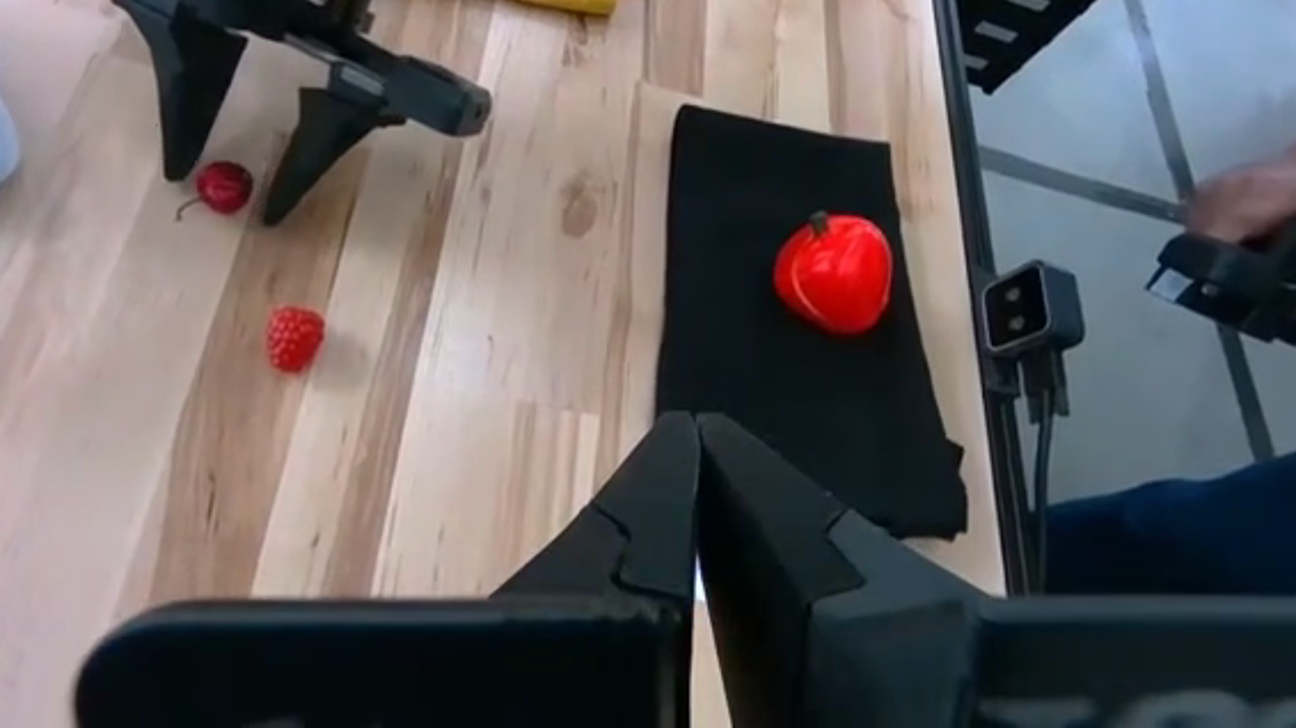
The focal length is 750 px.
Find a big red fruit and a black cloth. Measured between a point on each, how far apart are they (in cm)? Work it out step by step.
Big red fruit: at (834, 273), depth ≈ 37.1 cm
Black cloth: at (804, 399), depth ≈ 37.7 cm
Gap in the image plane ≈ 6.5 cm
Depth gap = 37.7 - 37.1 = 0.6 cm
Straight-line distance = sqrt(gap in the image plane^2 + depth gap^2) = sqrt(6.5^2 + 0.6^2) = 6.5 cm
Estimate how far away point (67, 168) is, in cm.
32.7
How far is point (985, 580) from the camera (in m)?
0.384
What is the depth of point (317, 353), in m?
0.328
